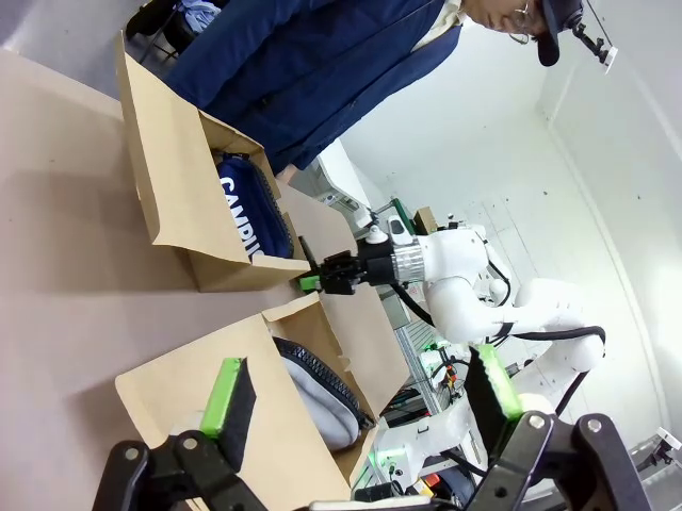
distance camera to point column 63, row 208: 0.3 meters
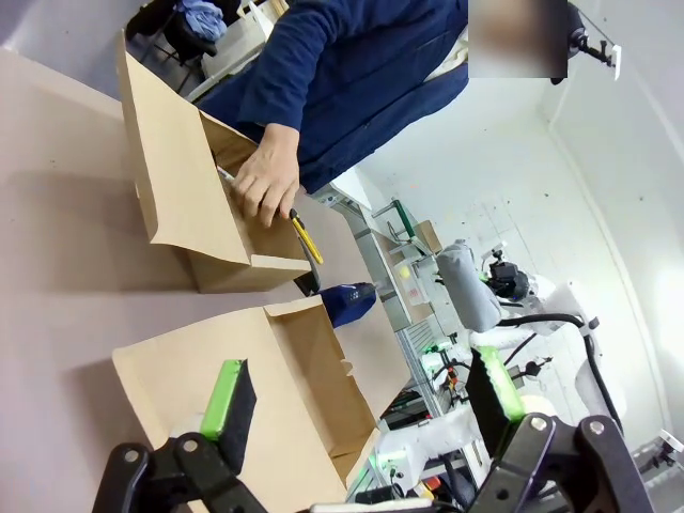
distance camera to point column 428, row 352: 2.3 meters
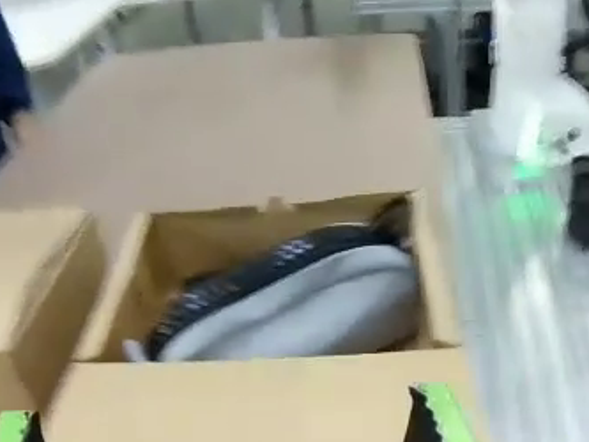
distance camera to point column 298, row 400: 0.3 meters
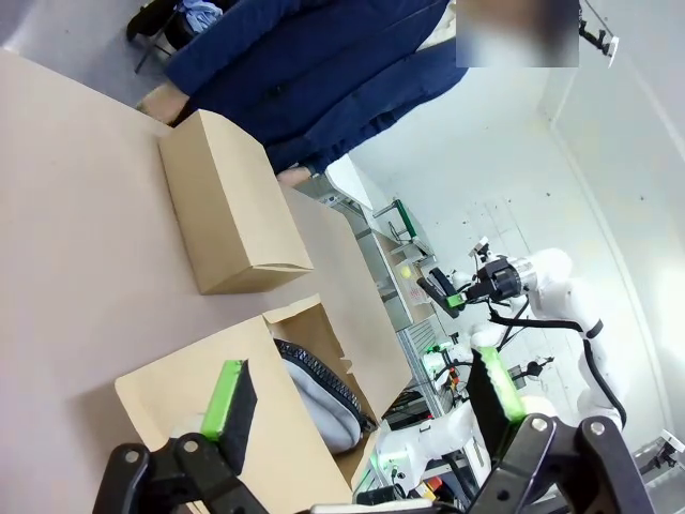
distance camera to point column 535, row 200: 3.1 meters
